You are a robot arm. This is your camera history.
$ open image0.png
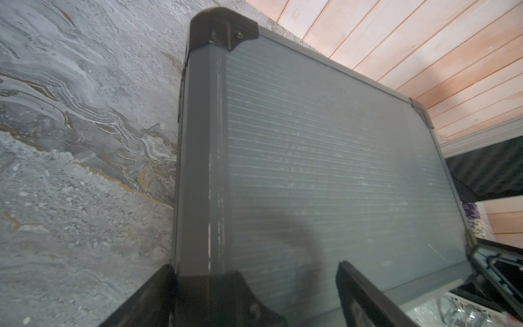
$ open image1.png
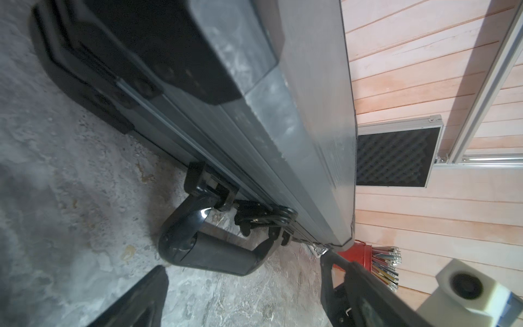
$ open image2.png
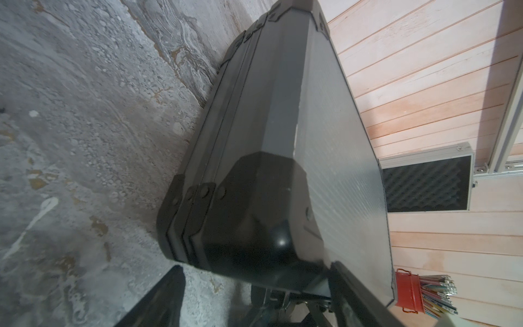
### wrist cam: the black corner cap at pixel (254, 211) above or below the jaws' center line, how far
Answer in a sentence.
Measured in the wrist cam image, the black corner cap at pixel (254, 211)'s vertical distance from the end effector's aim line is 4.1cm up.

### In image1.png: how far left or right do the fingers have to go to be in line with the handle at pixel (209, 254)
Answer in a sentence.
Taken left-right from the claw, the handle at pixel (209, 254) is located 3.7cm left.

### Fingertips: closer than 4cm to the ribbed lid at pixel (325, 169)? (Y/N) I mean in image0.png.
N

